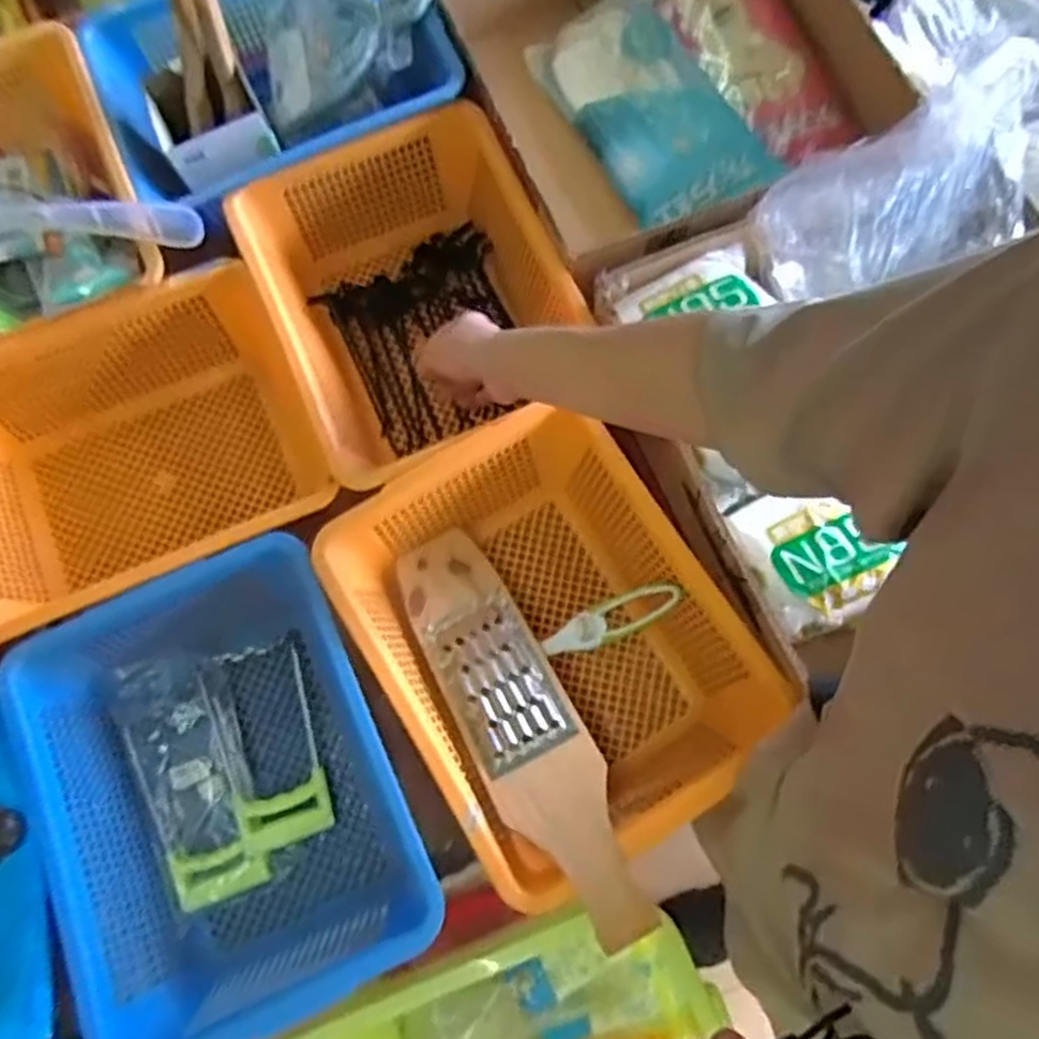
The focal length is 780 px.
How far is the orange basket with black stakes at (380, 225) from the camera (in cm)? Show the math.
Opposite edges: (341, 146), (463, 433)
Actual span ≈ 33.1 cm
Span in pixels = √((463 − 341)² + (433 − 146)²) = 312 px
Depth = focal length × actual span / span in pixels = 780 × 33.1 / 312 = 82.8 cm
